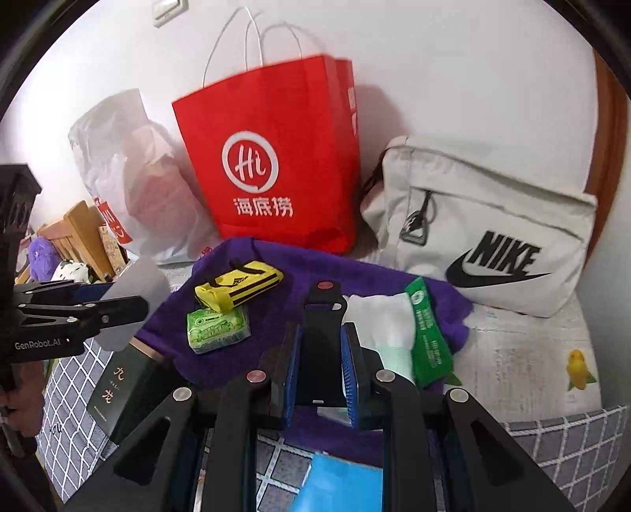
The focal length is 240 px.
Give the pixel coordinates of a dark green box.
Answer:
(122, 390)

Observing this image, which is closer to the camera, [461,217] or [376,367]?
[376,367]

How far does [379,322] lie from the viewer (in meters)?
0.228

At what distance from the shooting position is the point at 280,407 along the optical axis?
0.069 meters

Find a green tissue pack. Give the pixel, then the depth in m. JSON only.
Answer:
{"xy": [216, 329], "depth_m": 0.252}

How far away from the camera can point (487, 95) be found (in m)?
0.230

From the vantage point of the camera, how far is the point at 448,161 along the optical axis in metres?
0.222

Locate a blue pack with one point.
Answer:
(339,484)

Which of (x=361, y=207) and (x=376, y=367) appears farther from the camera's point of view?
(x=361, y=207)

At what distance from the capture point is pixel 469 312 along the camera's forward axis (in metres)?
0.253

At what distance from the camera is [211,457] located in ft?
0.137

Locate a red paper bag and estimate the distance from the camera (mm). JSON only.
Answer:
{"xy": [276, 166], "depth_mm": 269}

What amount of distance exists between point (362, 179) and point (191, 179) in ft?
1.077

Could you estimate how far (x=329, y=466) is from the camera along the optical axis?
0.124 m

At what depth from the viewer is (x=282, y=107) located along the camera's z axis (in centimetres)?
21.7

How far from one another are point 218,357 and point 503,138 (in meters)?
0.517

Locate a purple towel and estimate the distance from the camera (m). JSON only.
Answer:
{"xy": [323, 267], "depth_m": 0.318}

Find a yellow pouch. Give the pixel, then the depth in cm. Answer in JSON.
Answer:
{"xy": [236, 289], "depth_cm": 26.5}

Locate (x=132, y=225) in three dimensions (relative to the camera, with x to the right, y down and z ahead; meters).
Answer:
(-0.303, -0.068, 0.301)

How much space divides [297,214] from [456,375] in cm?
27.1

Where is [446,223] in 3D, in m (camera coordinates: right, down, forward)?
(0.138, -0.048, 0.238)

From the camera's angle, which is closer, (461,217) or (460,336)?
(460,336)

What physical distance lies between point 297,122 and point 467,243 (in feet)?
0.740
